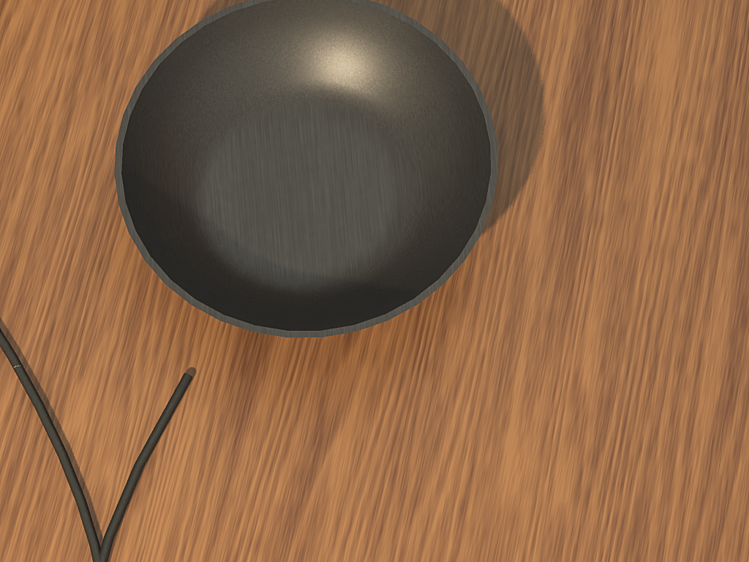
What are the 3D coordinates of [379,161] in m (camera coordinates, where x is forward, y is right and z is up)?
(0.908, 0.002, 0.053)

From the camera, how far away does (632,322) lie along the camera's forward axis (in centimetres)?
88.3

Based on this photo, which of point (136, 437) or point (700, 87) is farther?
point (700, 87)

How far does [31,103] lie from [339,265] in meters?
0.160

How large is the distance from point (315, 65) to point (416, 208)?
80mm

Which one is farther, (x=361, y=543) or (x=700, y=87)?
(x=700, y=87)

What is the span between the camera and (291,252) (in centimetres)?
89.2

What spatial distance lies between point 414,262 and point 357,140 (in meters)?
0.068

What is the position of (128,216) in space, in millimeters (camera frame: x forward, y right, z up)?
(861, -102, 27)

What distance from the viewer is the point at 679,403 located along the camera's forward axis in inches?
34.24

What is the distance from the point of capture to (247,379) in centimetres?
87.4

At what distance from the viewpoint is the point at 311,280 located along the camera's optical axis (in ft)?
2.909

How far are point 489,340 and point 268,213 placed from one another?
0.111m

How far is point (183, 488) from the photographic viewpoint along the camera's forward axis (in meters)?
0.856

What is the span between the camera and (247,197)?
90.2 centimetres

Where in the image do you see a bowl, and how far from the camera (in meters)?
(306,165), 0.908 meters

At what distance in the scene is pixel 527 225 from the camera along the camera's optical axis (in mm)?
901
